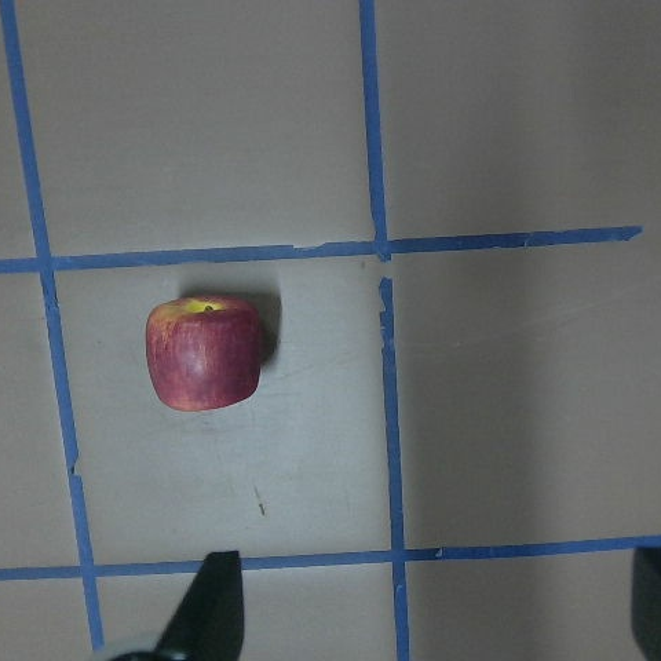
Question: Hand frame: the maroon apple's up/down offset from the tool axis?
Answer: Up 1.1 in.

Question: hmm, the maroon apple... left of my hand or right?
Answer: Left.

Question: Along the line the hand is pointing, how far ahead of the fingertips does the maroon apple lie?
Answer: 9.4 in.

